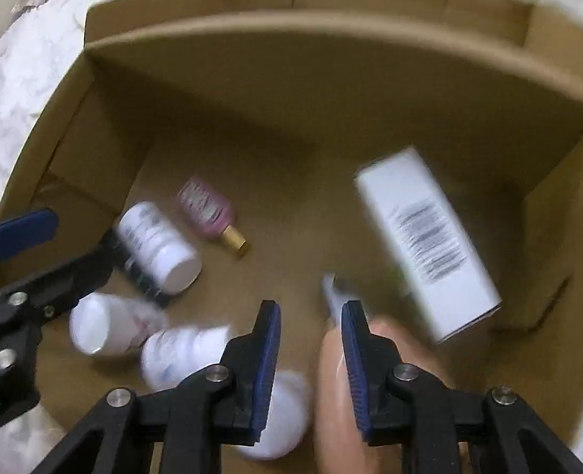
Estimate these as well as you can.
The white pill bottle seen at (159, 243) lies at roughly 18.5 centimetres from the camera.
The distance between the lens and the open cardboard box seen at (360, 84) is 13.0 centimetres.
The camera is separated from pixel (428, 250) by 12.3 centimetres.
Measured in 3D, the distance from the white pill bottle seen at (159, 243) to the open cardboard box seen at (360, 84) is 14.2 centimetres.
From where the picture was taken, pixel (83, 134) is about 18.2 centimetres away.
The distance between the lens and pixel (357, 205) is 19.2 centimetres.
